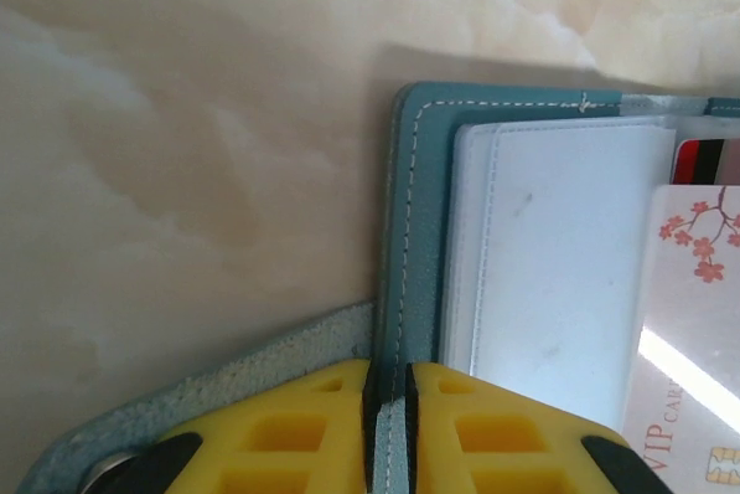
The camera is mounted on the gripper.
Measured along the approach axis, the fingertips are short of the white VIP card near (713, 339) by 3.1 cm.
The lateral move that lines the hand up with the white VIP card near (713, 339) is 8.5 cm right.
